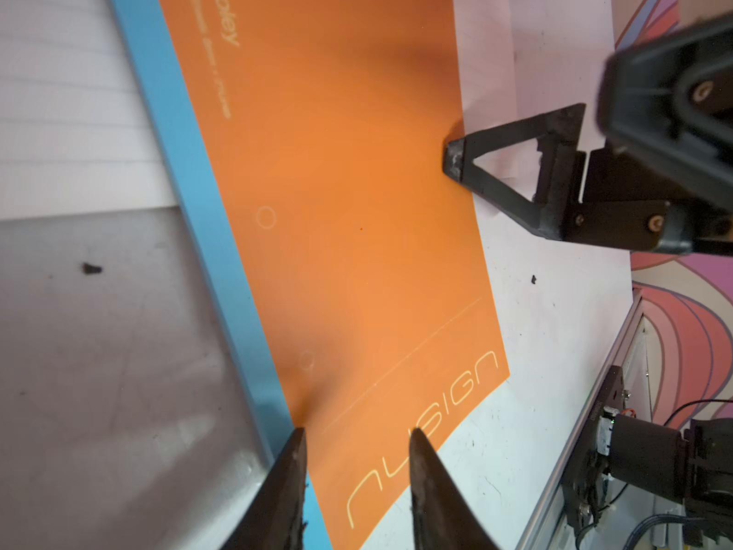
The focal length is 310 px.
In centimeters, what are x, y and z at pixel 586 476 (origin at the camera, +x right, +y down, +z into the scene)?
(21.3, 18.3, 31.0)

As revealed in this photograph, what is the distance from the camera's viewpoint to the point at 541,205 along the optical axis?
0.174 m

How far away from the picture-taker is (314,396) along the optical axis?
0.380ft

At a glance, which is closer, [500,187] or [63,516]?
[63,516]

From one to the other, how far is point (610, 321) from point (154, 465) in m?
0.485

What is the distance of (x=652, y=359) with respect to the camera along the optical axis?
0.562 metres

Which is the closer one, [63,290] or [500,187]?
[63,290]

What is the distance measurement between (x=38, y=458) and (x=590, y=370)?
1.418ft

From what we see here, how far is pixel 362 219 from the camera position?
12.7 centimetres

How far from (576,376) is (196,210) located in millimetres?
367

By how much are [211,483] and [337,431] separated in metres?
0.047

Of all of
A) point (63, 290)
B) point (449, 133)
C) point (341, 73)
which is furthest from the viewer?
point (449, 133)

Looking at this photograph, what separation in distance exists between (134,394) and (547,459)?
31.3cm

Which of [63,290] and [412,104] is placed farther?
[412,104]

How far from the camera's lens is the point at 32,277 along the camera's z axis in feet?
0.218

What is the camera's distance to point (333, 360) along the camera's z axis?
0.121 metres

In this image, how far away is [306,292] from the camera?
11.1 cm

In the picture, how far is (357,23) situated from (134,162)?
3.78 inches

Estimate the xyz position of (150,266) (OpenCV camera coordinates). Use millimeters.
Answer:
(-58, -2, 81)

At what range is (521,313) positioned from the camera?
0.236 meters

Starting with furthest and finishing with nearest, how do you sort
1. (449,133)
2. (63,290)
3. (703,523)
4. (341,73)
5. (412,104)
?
(703,523) > (449,133) > (412,104) > (341,73) > (63,290)

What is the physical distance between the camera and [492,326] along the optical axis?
204 mm

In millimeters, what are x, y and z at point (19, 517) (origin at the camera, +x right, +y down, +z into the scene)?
(-78, 51, 67)
